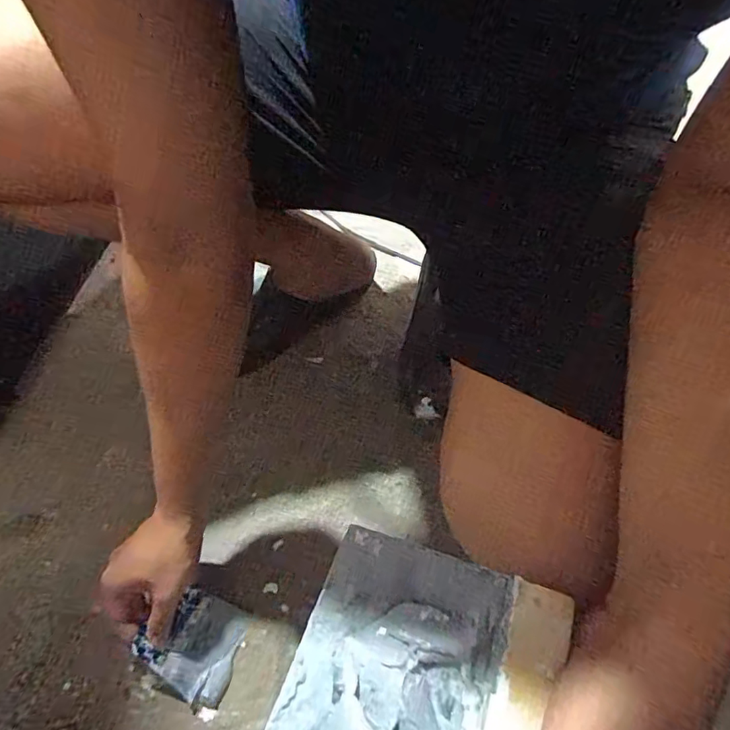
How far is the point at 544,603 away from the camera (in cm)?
22.8

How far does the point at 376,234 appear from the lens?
84.5 cm

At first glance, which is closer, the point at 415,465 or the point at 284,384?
the point at 415,465

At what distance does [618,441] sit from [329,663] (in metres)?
0.190

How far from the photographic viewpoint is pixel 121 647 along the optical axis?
53.1 centimetres

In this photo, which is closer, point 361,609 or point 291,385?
point 361,609

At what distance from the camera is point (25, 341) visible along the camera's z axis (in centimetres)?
66.2

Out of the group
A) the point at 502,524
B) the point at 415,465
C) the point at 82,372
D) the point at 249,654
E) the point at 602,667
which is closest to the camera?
the point at 602,667

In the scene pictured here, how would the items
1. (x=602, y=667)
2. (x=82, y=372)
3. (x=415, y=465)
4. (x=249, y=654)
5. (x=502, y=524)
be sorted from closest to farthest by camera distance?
(x=602, y=667), (x=502, y=524), (x=249, y=654), (x=415, y=465), (x=82, y=372)

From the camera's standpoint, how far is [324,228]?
71.0 cm

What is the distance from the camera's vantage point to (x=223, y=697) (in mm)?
507

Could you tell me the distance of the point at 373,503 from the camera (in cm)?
61.1

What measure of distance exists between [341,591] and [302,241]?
0.544m

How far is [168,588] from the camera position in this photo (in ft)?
1.513

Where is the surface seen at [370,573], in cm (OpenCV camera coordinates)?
(0.3, 10.5, 24.9)

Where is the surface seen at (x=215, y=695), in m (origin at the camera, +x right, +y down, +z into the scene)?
(-0.153, 0.338, 0.506)

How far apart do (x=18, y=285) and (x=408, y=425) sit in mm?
533

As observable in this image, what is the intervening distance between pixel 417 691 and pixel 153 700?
0.432m

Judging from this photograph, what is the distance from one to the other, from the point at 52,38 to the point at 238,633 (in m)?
0.536

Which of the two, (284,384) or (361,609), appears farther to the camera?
(284,384)

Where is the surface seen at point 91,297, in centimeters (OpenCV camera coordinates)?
(-40.4, -9.9, 73.7)

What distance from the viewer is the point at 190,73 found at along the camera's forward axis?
30.8cm

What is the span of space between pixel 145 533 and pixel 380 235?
1.922 feet
